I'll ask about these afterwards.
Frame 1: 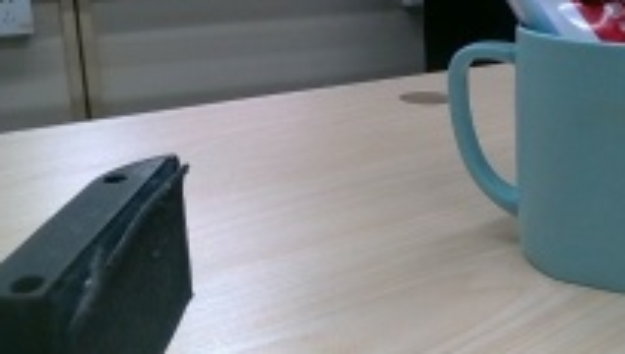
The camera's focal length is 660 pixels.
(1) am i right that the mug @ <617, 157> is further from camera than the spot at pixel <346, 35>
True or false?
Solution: False
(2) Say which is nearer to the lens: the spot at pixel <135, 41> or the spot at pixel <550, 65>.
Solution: The spot at pixel <550, 65>
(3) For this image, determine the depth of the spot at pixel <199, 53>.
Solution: 154.8 cm
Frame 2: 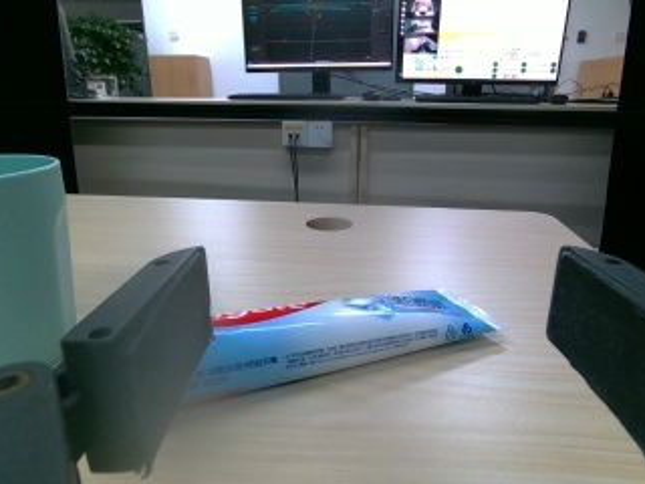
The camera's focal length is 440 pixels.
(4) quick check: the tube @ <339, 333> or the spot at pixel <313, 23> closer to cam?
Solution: The tube @ <339, 333>
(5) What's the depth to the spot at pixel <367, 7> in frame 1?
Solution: 174.0 cm
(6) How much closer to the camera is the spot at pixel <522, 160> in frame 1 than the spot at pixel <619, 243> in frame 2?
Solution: 80.0 cm
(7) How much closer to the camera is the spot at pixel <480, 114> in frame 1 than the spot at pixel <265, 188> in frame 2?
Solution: 100.4 cm
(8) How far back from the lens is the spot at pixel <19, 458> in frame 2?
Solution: 4.7 cm
